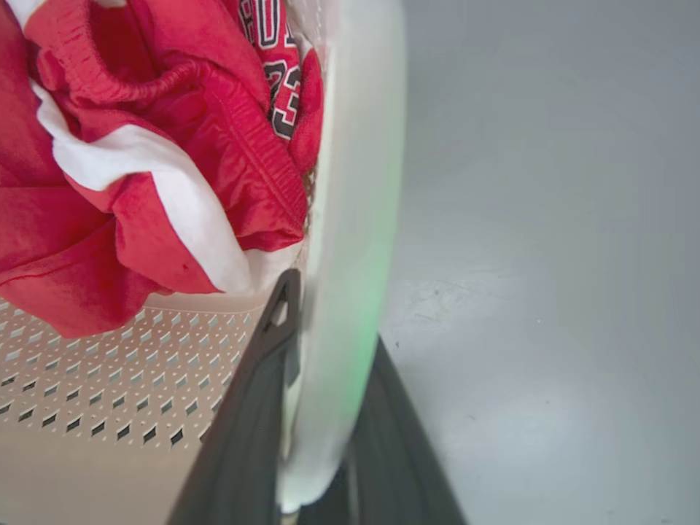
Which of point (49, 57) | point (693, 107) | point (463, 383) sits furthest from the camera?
point (463, 383)

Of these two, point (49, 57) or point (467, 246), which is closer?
point (49, 57)

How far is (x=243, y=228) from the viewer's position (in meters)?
0.192

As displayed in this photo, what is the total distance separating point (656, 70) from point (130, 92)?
37.0cm

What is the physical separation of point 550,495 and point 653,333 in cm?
21.9

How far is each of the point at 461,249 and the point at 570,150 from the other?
0.118m

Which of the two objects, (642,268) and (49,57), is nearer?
(49,57)

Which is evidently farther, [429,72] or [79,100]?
[429,72]

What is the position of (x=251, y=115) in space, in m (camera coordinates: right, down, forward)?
(-0.050, -0.075, 0.177)

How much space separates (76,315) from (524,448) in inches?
17.66

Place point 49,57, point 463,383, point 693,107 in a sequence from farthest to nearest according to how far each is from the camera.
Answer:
1. point 463,383
2. point 693,107
3. point 49,57

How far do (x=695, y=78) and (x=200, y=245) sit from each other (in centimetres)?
38.4

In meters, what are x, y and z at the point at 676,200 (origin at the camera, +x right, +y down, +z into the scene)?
(0.274, -0.053, 0.325)

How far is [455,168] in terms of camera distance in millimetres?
329

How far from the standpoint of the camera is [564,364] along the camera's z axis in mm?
381

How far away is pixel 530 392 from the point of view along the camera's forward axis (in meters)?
0.393

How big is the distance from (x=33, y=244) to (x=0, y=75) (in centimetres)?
8.0

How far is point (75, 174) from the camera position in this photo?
5.98 inches

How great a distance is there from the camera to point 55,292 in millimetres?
158

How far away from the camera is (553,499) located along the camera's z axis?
43.4 cm

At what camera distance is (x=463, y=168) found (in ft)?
1.077

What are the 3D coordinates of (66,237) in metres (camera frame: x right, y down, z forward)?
(-0.139, -0.012, 0.161)

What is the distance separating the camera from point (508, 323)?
0.372 meters
